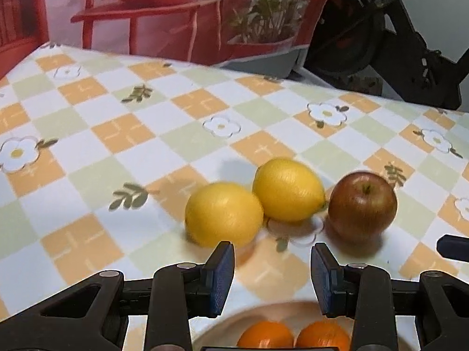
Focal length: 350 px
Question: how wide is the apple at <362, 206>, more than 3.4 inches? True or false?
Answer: False.

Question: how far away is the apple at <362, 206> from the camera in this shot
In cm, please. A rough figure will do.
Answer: Around 29 centimeters.

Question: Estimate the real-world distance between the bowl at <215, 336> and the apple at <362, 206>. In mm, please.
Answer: Around 158 millimeters.

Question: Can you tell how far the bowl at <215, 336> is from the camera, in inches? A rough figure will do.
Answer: Around 8 inches.

